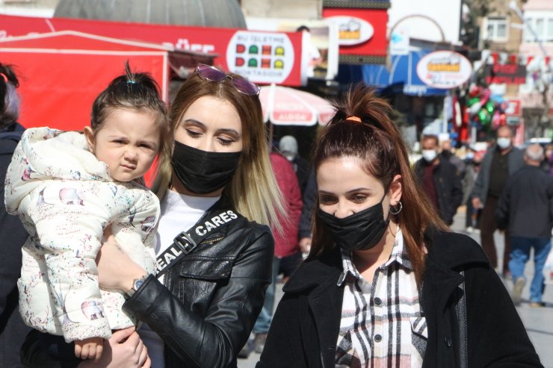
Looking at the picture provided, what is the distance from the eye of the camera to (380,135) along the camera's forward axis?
2.97 m

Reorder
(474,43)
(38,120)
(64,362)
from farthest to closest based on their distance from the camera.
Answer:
(474,43), (38,120), (64,362)

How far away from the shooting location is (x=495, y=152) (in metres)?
14.5

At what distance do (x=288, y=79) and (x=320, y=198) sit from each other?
9.99m

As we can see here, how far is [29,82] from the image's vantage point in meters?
7.32

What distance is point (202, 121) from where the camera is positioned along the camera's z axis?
311cm

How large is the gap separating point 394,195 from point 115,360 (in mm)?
1070

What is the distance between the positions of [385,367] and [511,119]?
59590 millimetres

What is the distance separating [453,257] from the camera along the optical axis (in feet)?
9.30

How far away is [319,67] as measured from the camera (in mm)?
18391

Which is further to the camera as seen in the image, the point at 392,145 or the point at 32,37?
the point at 32,37

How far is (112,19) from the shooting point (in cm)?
1664

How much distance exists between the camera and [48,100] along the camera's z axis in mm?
7289

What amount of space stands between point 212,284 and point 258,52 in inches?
398

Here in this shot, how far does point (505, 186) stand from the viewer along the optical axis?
1217 cm

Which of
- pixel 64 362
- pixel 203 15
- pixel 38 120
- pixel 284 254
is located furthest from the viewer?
pixel 203 15

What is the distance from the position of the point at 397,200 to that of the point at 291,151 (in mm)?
8689

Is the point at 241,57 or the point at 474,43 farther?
the point at 474,43

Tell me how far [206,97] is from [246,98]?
5.7 inches

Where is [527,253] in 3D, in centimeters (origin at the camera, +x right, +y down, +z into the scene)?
(340, 94, 1193)

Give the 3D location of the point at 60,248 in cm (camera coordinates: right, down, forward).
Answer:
(-64, 19, 263)

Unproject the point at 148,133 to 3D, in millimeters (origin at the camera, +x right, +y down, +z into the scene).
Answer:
(-428, -167, 2945)
